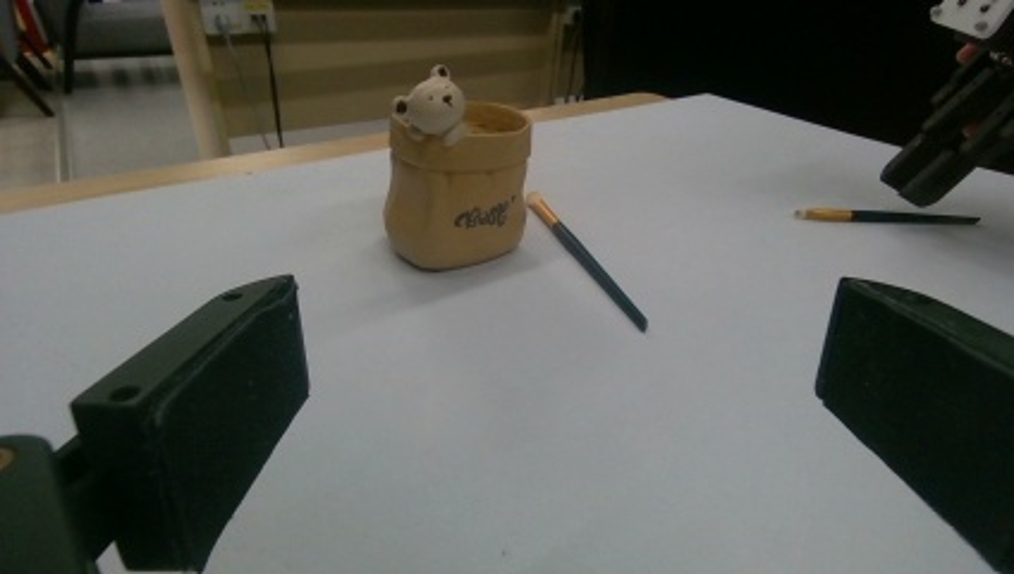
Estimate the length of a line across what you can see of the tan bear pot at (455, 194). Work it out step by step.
True size ≈ 7.2 cm
Edges: (390, 181), (522, 190)
Size in the image = √((522 − 390)² + (190 − 181)²) = 132 px
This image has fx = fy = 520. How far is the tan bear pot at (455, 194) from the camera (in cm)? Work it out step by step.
Depth = focal length × true size / size in the image = 520 × 7.2 / 132 = 28.4 cm
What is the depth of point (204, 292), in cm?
26.2
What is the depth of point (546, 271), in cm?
29.8
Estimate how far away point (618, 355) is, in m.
0.242
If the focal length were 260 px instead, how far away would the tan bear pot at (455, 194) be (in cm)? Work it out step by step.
Depth = focal length × true size / size in the image = 260 × 7.2 / 132 = 14.2 cm
